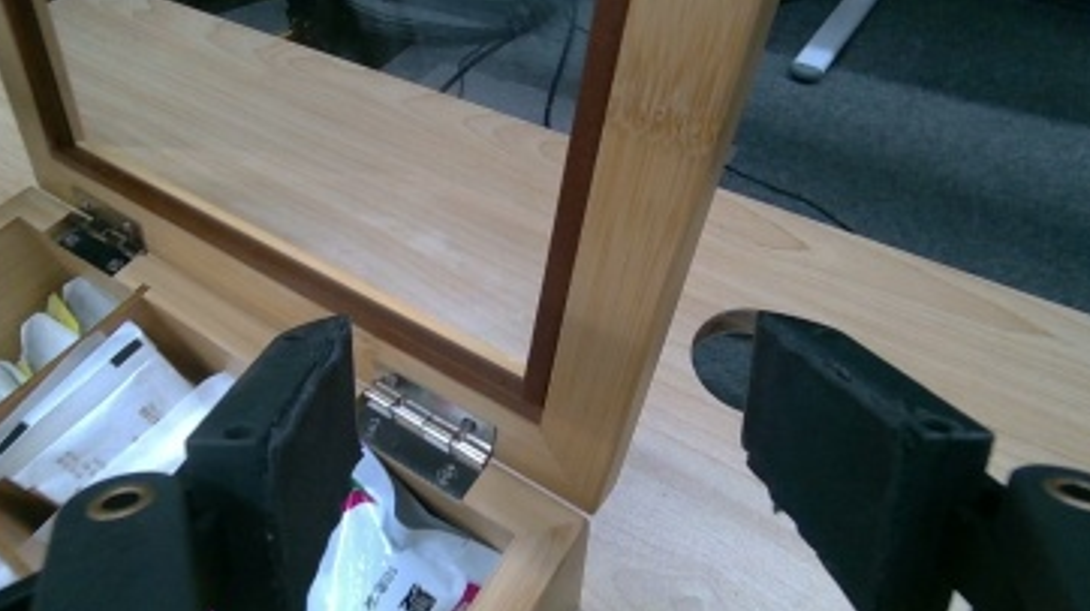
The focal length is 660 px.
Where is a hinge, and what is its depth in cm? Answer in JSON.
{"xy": [414, 425], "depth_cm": 16.5}
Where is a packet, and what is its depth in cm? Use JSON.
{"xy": [401, 576], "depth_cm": 15.6}
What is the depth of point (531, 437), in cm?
14.8
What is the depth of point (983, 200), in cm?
119.1
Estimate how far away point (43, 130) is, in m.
0.215
